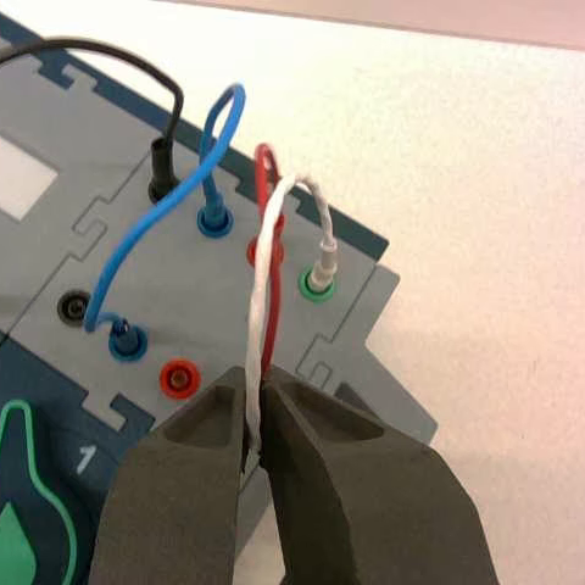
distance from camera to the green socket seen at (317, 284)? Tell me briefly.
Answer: 189 mm from the camera.
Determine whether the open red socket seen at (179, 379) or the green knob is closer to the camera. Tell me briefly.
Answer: The green knob, I think.
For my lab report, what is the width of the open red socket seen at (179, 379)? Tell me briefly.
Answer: Probably around 15 mm.
